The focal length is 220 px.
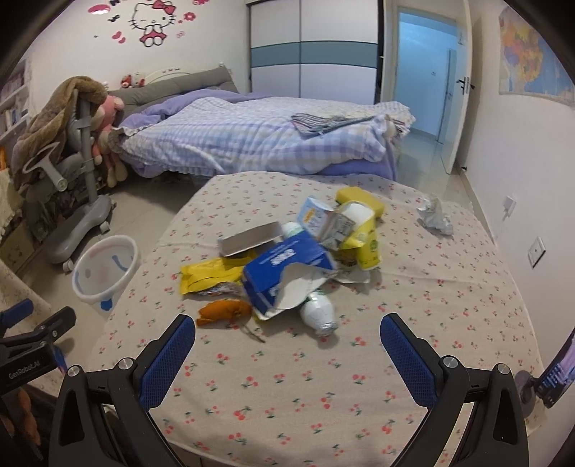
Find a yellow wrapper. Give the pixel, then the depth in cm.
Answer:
[208, 275], 28.8 cm

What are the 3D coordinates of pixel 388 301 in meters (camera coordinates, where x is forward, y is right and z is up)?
(0.280, 0.137, -0.066)

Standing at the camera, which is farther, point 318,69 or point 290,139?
point 318,69

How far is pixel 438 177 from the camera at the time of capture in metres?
1.521

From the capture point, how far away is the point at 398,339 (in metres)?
0.085

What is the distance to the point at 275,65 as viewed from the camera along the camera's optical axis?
1959mm

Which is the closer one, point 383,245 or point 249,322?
point 249,322

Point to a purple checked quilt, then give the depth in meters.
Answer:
(252, 139), 0.624 meters

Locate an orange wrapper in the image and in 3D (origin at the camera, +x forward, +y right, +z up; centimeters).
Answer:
(224,311), at (24.6, -7.6, -6.8)

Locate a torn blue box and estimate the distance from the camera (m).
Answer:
[284,266], 0.253 m

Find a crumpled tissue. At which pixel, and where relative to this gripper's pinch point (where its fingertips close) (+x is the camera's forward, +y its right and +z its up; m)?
[435, 215], offset (0.244, 0.293, 0.112)

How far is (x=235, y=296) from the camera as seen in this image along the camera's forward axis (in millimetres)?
286

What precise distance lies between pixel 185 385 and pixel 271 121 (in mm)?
713

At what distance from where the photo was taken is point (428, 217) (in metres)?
0.390

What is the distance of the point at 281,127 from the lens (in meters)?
0.592

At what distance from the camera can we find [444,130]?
2.618 m

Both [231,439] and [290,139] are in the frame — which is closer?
[231,439]

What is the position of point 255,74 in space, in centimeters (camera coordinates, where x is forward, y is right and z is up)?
(215.5, -43.9, 232.0)

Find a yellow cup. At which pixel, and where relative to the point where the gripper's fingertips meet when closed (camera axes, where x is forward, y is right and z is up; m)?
[362,239], offset (0.137, 0.091, 0.054)

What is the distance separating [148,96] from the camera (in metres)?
1.198

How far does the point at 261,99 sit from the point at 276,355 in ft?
6.744

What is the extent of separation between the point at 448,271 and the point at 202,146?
84.2 cm

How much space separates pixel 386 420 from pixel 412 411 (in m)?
0.033
